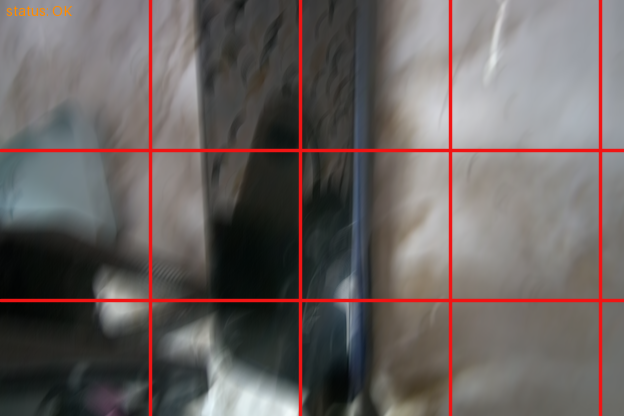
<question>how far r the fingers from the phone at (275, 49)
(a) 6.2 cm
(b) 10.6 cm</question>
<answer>b</answer>
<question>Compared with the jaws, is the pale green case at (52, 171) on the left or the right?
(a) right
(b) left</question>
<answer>b</answer>
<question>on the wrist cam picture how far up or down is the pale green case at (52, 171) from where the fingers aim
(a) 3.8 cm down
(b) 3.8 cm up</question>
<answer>b</answer>
